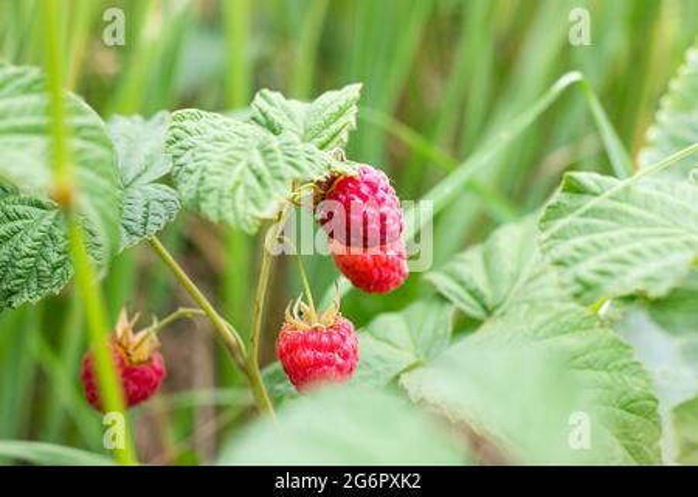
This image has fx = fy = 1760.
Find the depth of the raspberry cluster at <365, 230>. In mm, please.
340 mm
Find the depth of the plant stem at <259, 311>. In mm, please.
344 mm
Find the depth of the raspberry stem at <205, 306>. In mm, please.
341 mm
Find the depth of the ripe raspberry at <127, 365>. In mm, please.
389 mm
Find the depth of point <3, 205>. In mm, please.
349 mm
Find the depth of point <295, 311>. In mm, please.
356 mm
